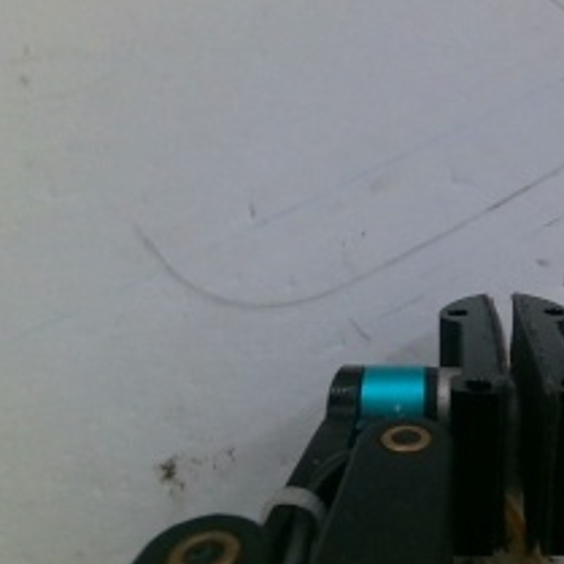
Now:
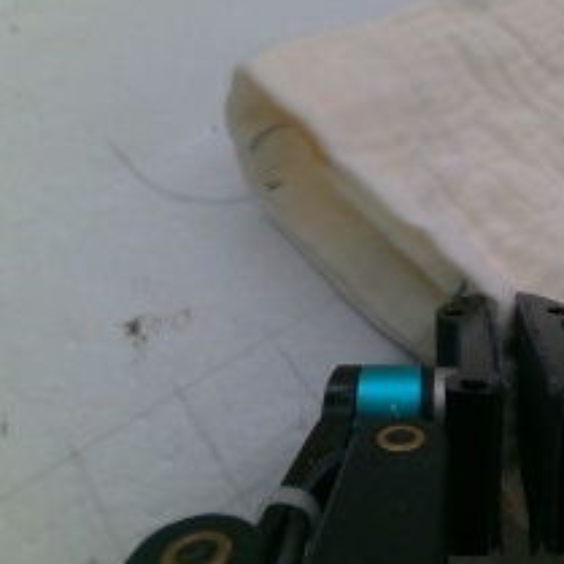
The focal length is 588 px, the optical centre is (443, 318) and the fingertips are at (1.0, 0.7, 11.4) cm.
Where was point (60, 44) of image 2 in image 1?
[77, 101]
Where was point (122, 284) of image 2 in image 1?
[154, 413]
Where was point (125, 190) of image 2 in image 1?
[154, 289]
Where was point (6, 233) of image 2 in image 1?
[16, 343]
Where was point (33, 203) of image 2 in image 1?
[47, 304]
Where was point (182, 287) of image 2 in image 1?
[223, 417]
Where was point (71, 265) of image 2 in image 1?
[93, 387]
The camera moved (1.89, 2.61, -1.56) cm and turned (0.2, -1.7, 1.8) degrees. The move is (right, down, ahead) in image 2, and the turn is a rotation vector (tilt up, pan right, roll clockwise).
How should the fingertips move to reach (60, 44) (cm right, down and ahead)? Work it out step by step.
Same point in image 1: (77, 101)
Lens distortion: small
Without the rotation = (77, 101) rotated by (-0.2, 1.7, -1.8) degrees = (95, 118)
Shift in y = 118 − 44 = 74 px
Pixels from centre = 118 − 318 = -200 px
Depth = (focal length × move down − pixels from centre × move ahead) ÷ shift = (588 × 2.61 − (-200) × (-1.56)) ÷ 74 = (1534.68 − 312) ÷ 74 = 1222.68 ÷ 74 = 16.5 cm
Right of the camera ≈ -10.9 cm
Down from the camera ≈ -7.8 cm
Offset = (right, down, depth) − fingertips = (-10.9, -7.8, 16.5) − (1.0, 0.7, 11.4) = (-11.9, -8.5, 5.1) cm
Between the fingers? no
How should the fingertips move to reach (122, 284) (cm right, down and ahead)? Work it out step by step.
Same point in image 1: (154, 413)
Lens distortion: small
Without the rotation = (154, 413) rotated by (-0.2, 1.7, -1.8) degrees = (178, 422)
Shift in y = 422 − 284 = 138 px
Pixels from centre = 422 − 318 = 104 px
Depth = (focal length × move down − pixels from centre × move ahead) ÷ shift = (588 × 2.61 − 104 × (-1.56)) ÷ 138 = (1534.68 − (-162.24)) ÷ 138 = 1696.92 ÷ 138 = 12.3 cm
Right of the camera = (x − centre x) × depth ÷ focal length = (122 − 443) × 12.3 ÷ 588 = -6.7 cm
Down from the camera = (y − centre y) × depth ÷ focal length = (284 − 318) × 12.3 ÷ 588 = -0.7 cm
Offset = (right, down, depth) − fingertips = (-6.7, -0.7, 12.3) − (1.0, 0.7, 11.4) = (-7.7, -1.4, 0.9) cm
Between the fingers? no
